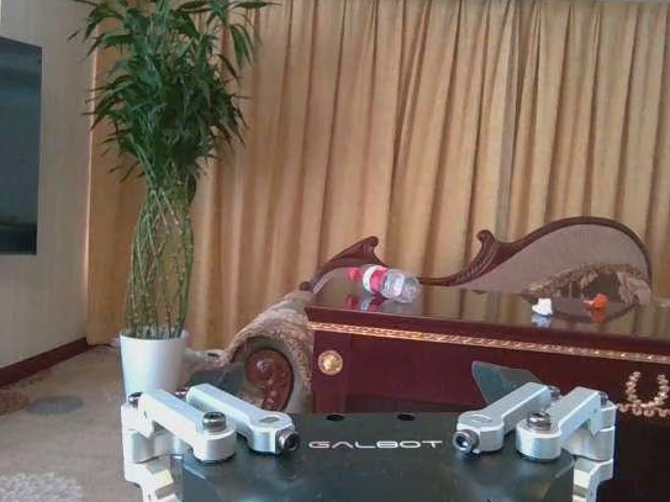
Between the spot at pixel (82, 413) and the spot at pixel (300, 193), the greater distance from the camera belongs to the spot at pixel (300, 193).
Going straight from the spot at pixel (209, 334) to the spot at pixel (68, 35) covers 1.92 m.
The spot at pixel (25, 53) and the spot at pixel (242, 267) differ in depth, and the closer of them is the spot at pixel (25, 53).
